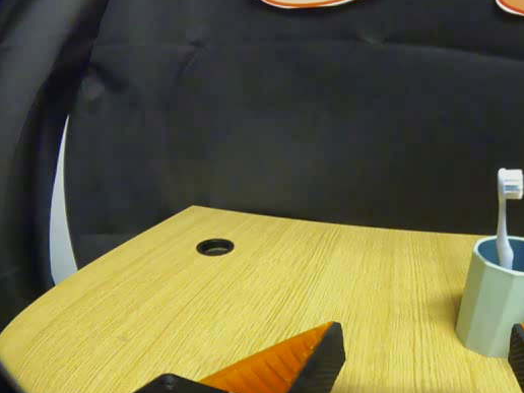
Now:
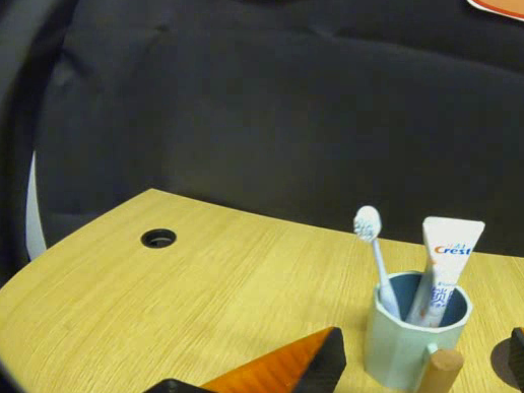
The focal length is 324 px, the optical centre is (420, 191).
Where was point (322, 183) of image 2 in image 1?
[371, 185]
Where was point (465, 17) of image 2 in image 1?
[497, 21]
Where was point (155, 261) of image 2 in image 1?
[218, 267]
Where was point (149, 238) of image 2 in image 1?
[205, 247]
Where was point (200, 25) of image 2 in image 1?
[241, 38]
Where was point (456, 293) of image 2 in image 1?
out of view
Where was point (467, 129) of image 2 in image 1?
[509, 120]
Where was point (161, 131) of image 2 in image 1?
[201, 145]
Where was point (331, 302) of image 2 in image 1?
[409, 287]
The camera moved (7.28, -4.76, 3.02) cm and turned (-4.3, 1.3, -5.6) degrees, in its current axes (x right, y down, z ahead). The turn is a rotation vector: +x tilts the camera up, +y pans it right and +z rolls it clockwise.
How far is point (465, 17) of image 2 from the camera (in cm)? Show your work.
Match in image 1: (497, 21)
Lens distortion: too large to triangulate
Depth ≈ 35.1 cm
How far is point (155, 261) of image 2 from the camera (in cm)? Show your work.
Match in image 1: (218, 267)
Lens distortion: too large to triangulate
Depth ≈ 32.2 cm
